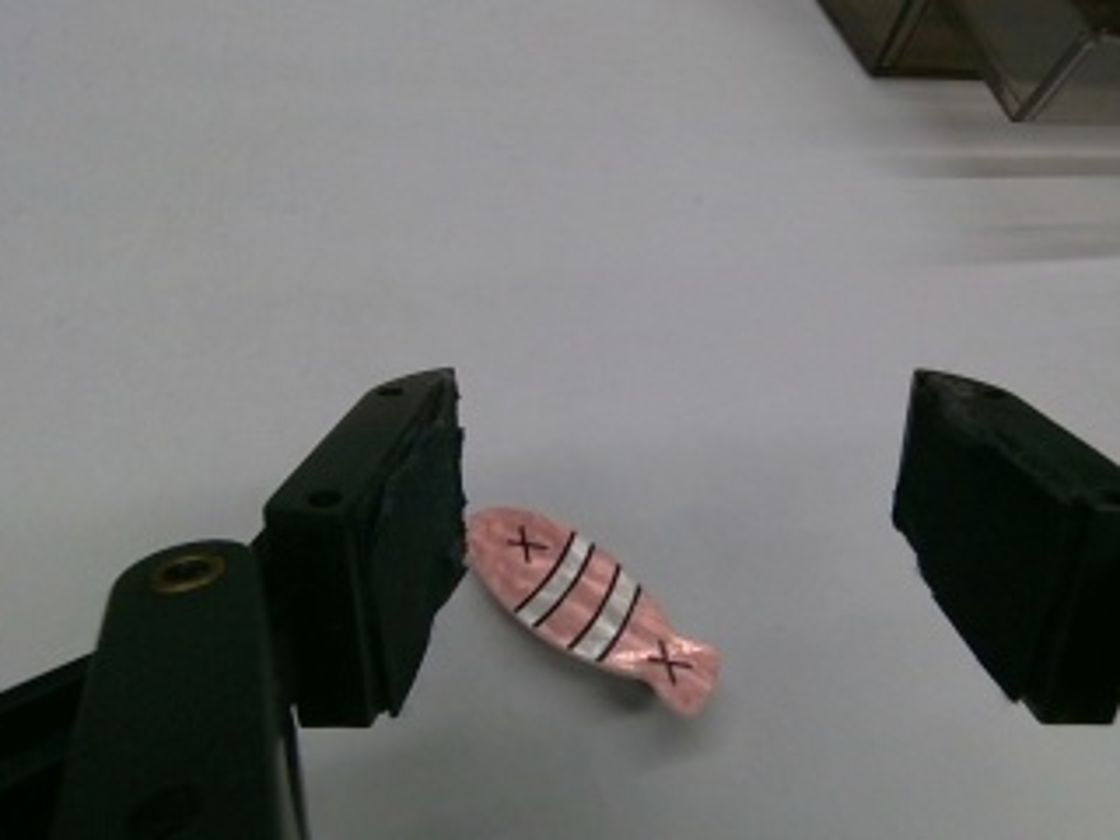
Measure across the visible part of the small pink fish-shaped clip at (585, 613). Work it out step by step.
True size: about 1.9 cm
Endpoints: (561, 648), (618, 568)
Size in the image = sqrt((618 - 561)^2 + (648 - 568)^2) = 98 px
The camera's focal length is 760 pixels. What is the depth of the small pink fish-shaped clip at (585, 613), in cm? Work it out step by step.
Depth = focal length * true size / size in the image = 760 * 1.9 / 98 = 14.7 cm
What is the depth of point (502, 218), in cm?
20.1
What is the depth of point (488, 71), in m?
0.236
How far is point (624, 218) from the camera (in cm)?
21.1
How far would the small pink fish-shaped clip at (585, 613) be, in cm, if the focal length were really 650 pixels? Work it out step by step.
Depth = focal length * true size / size in the image = 650 * 1.9 / 98 = 12.6 cm
